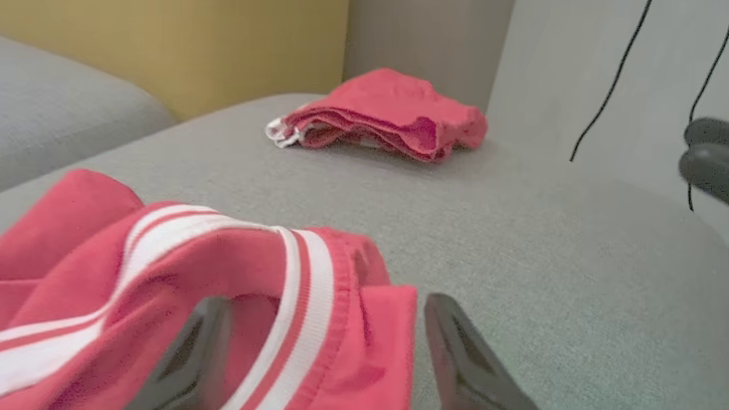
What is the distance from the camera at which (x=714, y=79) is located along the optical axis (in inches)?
34.93

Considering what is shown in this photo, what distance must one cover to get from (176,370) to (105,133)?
0.535m

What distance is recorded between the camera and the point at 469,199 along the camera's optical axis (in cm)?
40.2

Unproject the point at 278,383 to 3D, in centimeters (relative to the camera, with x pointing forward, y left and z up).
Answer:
(13.1, 2.4, -5.0)

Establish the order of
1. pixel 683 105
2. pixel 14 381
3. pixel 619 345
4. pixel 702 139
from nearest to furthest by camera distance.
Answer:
1. pixel 14 381
2. pixel 702 139
3. pixel 619 345
4. pixel 683 105

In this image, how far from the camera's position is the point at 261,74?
0.683m

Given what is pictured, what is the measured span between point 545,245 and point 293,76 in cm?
49.5

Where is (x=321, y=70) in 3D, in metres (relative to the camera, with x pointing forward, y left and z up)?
(0.798, 0.069, 0.208)

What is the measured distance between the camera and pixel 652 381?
0.871 ft

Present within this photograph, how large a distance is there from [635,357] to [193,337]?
273mm

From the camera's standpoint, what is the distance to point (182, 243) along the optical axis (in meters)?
0.130

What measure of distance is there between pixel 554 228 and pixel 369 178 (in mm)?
148

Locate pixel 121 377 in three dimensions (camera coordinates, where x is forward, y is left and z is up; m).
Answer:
(0.117, 0.063, -0.044)

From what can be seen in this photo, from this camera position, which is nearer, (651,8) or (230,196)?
(230,196)

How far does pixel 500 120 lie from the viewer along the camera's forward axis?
1.050 m

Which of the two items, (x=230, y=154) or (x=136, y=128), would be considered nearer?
(x=230, y=154)

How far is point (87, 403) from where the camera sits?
0.112 meters

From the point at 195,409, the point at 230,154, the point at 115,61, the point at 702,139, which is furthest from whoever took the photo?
the point at 115,61

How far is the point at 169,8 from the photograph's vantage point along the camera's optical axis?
61.9cm

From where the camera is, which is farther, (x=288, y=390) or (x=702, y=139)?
(x=702, y=139)

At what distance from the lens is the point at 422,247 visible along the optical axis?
0.322 metres

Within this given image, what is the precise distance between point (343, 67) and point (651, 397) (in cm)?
70.6

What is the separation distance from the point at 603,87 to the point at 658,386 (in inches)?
31.74
